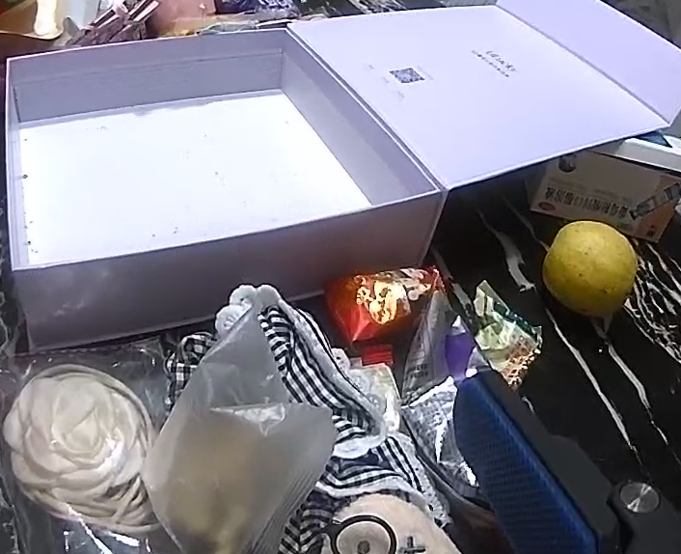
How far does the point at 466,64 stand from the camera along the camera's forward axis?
41.5 centimetres

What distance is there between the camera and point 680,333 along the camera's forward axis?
14.07 inches

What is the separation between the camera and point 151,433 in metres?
0.249

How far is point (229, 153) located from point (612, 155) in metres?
0.271

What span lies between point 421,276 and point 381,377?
0.060 m

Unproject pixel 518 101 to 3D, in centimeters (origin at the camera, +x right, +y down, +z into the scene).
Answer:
(12.7, -11.5, 38.5)

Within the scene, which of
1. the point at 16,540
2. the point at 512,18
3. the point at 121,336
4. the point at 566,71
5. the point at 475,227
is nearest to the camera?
the point at 16,540

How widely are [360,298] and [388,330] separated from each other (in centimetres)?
2.1

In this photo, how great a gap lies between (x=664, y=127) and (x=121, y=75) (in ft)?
1.369

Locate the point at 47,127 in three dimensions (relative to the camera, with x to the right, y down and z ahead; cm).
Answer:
(-21.3, -10.8, 38.7)

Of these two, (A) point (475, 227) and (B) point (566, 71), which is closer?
(A) point (475, 227)

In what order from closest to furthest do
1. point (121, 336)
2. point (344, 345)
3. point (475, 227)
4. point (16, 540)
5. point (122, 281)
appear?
point (16, 540) < point (122, 281) < point (121, 336) < point (344, 345) < point (475, 227)

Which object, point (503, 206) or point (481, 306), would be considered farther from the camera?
point (503, 206)

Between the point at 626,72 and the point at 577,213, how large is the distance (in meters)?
0.128

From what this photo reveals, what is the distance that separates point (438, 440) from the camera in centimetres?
23.0

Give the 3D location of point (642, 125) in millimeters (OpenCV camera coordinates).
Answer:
(228, -99, 387)

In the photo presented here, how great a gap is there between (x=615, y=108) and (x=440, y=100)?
5.73 inches

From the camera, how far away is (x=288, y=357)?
0.704ft

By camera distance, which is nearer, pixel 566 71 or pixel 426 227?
pixel 426 227

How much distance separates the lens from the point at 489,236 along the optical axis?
0.393 meters

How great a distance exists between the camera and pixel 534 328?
313 millimetres

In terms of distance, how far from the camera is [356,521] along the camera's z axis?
17.2cm

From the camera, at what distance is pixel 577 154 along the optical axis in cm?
35.7
